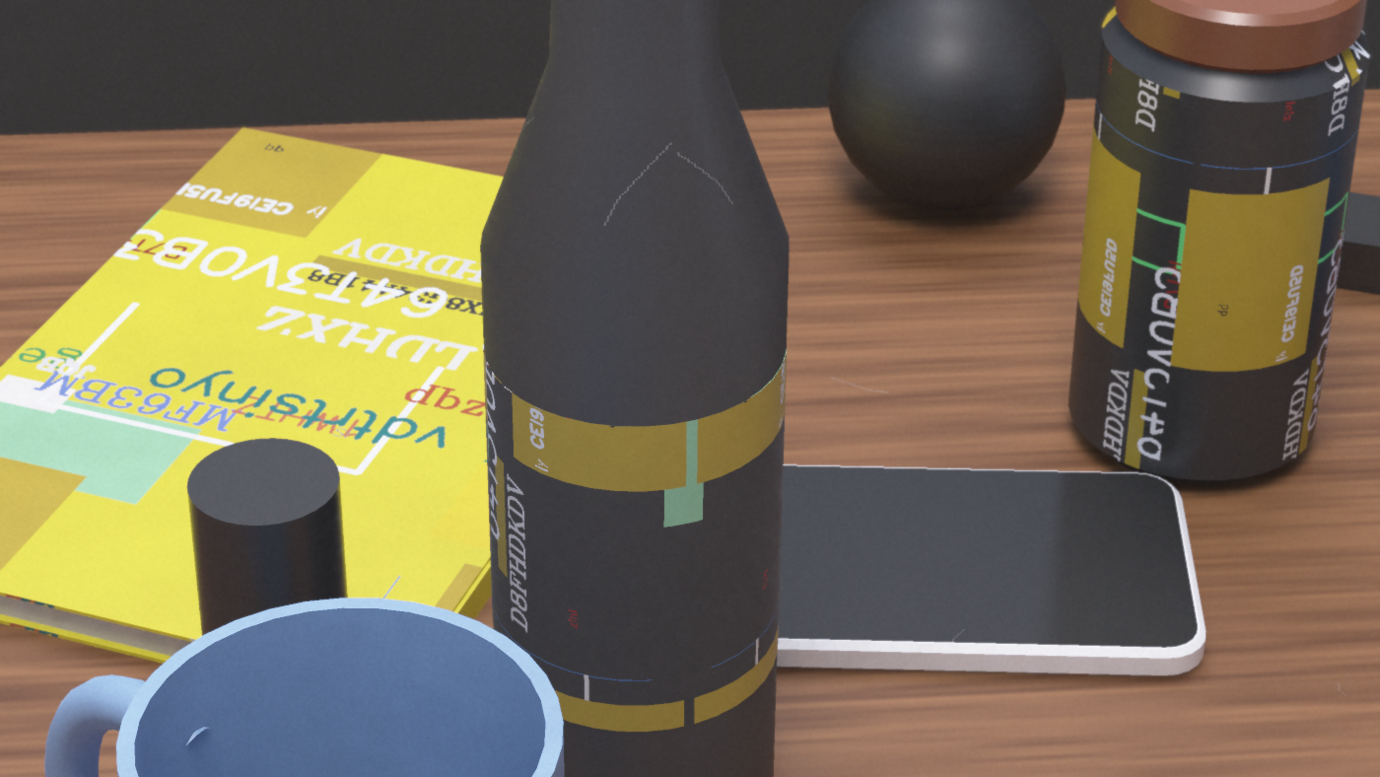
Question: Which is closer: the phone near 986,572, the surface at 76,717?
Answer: the surface at 76,717

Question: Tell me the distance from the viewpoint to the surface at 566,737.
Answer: 630 mm

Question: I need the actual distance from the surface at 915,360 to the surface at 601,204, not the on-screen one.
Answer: 262 mm

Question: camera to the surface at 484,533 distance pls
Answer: 733 mm

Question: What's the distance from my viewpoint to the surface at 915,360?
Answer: 815 mm

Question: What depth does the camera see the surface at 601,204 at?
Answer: 566 mm

